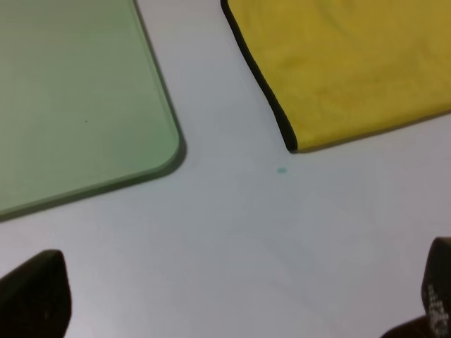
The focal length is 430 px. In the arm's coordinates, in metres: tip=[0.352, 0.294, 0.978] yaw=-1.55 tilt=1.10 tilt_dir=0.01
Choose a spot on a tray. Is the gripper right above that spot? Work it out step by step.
Tray: pixel (71, 98)
Going straight down, the gripper lands: below the picture
Error right in the picture: about -0.153 m
Error up in the picture: about 0.270 m
Picture right, in the arm's axes = (cos(yaw), sin(yaw)) = (cos(-1.55), sin(-1.55)) = (0.021, -1.000)
Picture up, in the arm's axes = (-sin(yaw), cos(yaw)) = (1.000, 0.021)
Move = error right * picture right + error up * picture up = -0.153 * (0.021, -1.000) + 0.270 * (1.000, 0.021) = (0.267, 0.159) m
Goal = tip + move = (0.352, 0.294) + (0.267, 0.159) = (0.619, 0.453) m
Distance to move = sqrt(0.267^2 + 0.159^2) = 0.311 m
Lined up (within 0.02 m)? 0.311 >= 0.02, so no
